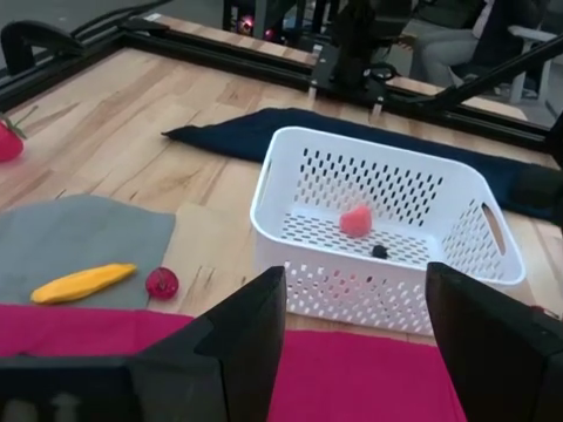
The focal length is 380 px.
<question>right of the claw: the grey cloth located at column 46, row 245? Answer yes or no.</question>
<answer>No.</answer>
<question>How far does the grey cloth located at column 46, row 245 lie from the point of view of this shot, in centimeters? Write numbers in words.</question>
<answer>Twenty-eight centimetres.</answer>
